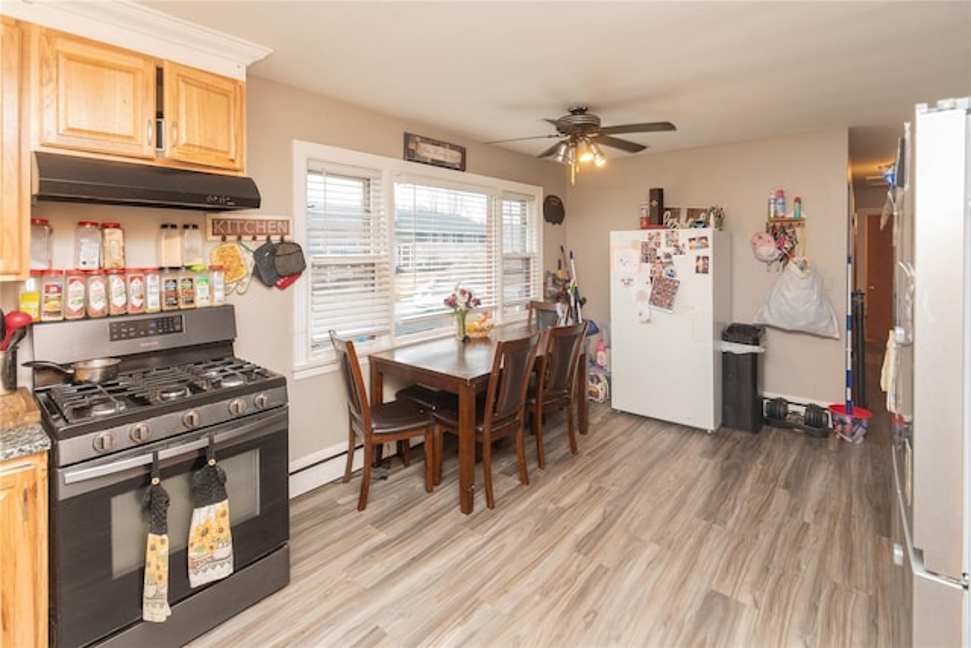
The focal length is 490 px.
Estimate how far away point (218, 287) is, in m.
2.537
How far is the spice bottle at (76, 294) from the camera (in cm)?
204.7
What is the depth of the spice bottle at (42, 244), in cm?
200.0
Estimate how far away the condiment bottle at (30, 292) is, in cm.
197.2
